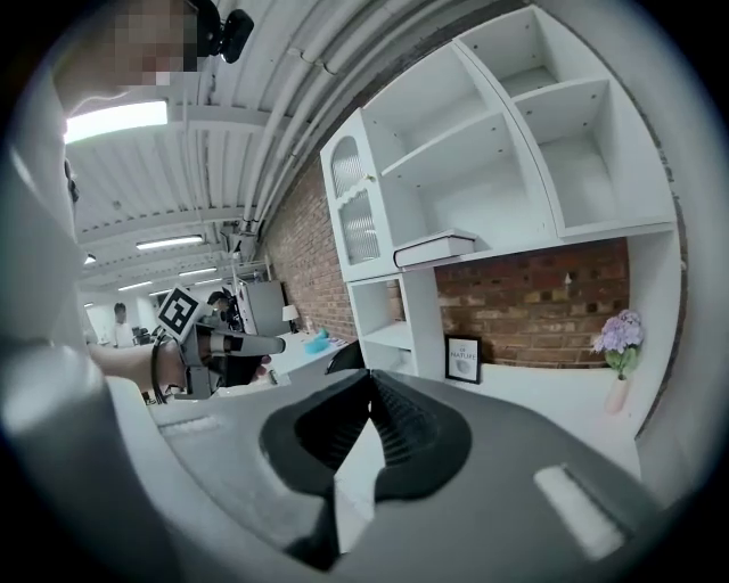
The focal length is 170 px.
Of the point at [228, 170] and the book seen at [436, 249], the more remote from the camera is the point at [228, 170].
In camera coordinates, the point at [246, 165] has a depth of 61.8 inches.
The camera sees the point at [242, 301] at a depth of 88.2 inches.
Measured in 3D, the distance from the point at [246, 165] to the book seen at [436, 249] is 96.1 inches.
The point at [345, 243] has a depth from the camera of 29.4 inches.
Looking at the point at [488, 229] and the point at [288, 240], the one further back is the point at [288, 240].
